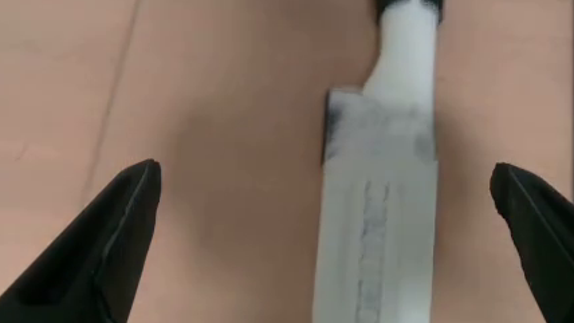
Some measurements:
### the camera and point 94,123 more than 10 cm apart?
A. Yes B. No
A. Yes

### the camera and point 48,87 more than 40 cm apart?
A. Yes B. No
B. No

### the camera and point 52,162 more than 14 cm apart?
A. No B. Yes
B. Yes

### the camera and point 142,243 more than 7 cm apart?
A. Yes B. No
A. Yes

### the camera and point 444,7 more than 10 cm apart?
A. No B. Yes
B. Yes

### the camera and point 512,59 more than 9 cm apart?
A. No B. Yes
B. Yes

